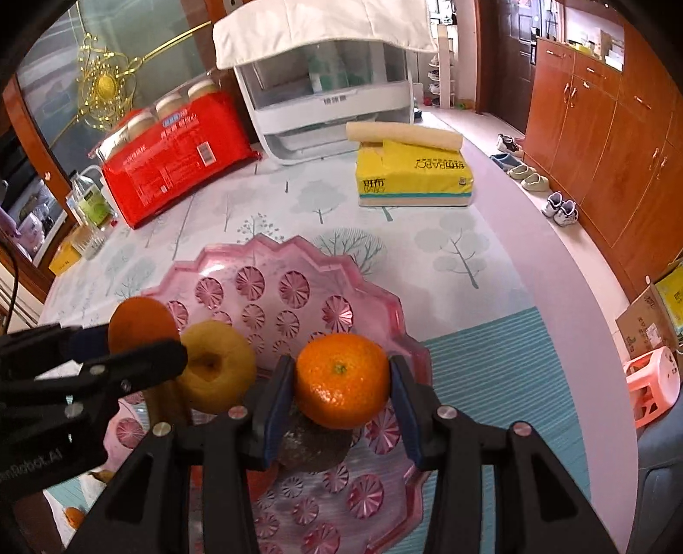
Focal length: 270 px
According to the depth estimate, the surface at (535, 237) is 25 centimetres from the camera.
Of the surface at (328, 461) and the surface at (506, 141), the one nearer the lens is the surface at (328, 461).
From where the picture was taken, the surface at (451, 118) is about 212 centimetres away.
